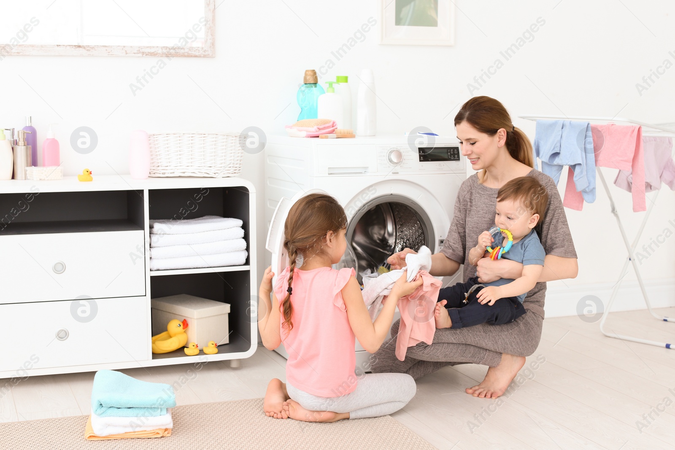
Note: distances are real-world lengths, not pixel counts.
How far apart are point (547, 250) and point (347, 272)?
75 centimetres

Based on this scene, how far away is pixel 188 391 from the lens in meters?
2.29

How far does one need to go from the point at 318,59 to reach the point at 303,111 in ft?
0.86

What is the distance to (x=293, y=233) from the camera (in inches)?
73.3

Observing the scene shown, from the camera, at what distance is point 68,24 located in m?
2.54

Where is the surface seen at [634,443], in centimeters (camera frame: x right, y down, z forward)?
(85, 63, 192)

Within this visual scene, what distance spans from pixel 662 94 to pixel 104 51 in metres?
2.74

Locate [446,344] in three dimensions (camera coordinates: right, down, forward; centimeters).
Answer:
(36, 40, 220)

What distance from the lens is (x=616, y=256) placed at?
3.49m

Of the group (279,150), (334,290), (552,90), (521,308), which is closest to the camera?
(334,290)

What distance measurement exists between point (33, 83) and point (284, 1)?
41.3 inches

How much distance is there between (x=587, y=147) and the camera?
2.41 m

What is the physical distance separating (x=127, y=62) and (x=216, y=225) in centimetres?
77

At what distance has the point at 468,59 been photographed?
10.3 feet

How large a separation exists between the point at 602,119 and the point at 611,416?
101cm

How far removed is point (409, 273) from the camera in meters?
2.05

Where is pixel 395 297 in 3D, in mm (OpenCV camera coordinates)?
(172, 214, 1965)

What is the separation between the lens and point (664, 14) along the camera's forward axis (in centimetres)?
344

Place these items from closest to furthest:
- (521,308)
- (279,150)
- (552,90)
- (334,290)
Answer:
(334,290) → (521,308) → (279,150) → (552,90)

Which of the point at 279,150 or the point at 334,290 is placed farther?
the point at 279,150

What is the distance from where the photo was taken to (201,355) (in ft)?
8.03

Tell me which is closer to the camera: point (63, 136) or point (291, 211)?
point (291, 211)

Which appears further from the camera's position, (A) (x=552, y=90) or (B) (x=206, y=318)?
(A) (x=552, y=90)
